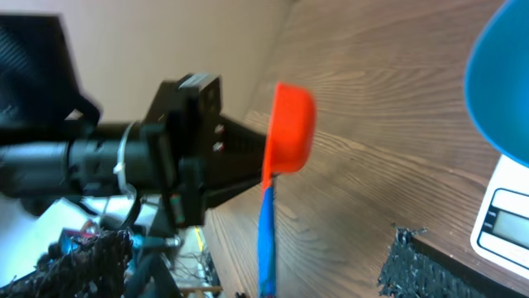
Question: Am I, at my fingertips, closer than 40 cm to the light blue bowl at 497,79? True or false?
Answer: true

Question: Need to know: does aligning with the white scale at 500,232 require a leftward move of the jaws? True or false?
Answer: false

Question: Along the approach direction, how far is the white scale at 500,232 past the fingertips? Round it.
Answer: around 4 in

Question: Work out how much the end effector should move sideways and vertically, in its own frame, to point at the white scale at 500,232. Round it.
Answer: right: 8 in and down: 3 in

